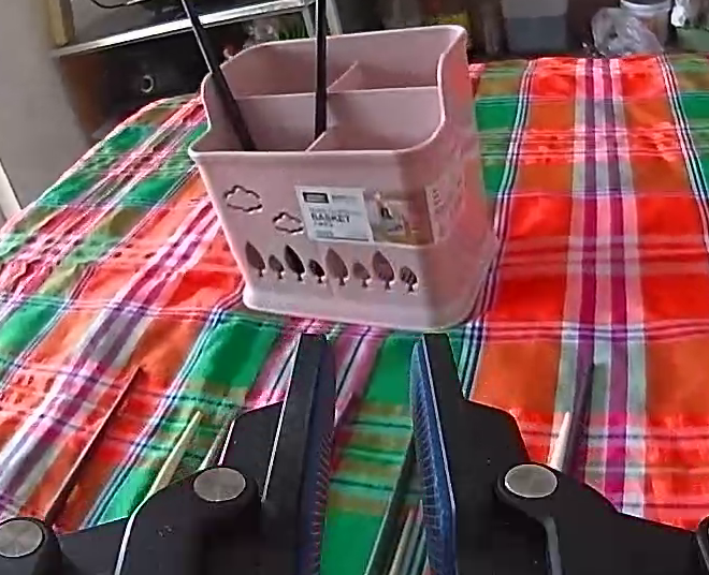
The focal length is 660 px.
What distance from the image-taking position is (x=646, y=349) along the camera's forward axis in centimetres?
30.7

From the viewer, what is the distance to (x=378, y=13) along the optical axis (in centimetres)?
152.3

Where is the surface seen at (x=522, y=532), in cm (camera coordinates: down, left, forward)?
(3.1, -2.1, 7.8)

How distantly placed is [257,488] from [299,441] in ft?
0.039

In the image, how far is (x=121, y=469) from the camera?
328mm

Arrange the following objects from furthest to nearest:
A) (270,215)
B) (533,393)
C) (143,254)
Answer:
(143,254) > (270,215) > (533,393)

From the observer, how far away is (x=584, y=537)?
0.072 meters

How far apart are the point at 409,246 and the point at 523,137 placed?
228 millimetres

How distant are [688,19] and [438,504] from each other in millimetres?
1576

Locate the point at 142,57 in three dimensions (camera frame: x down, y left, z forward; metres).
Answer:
(-0.584, 0.557, 1.580)

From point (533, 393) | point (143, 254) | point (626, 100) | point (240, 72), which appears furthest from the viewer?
point (626, 100)

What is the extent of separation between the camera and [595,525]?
75 mm

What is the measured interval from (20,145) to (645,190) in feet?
4.784

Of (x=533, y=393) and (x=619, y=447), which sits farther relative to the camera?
(x=533, y=393)

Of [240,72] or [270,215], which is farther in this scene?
[240,72]

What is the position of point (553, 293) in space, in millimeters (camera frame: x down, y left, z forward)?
(5, -109, 353)

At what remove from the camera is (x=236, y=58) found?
393mm

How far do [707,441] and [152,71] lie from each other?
161.7 cm

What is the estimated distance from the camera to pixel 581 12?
57.29 inches

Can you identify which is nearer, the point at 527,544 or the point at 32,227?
the point at 527,544

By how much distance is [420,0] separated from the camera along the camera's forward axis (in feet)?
4.814

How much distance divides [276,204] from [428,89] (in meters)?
0.102

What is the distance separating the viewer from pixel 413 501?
279 mm
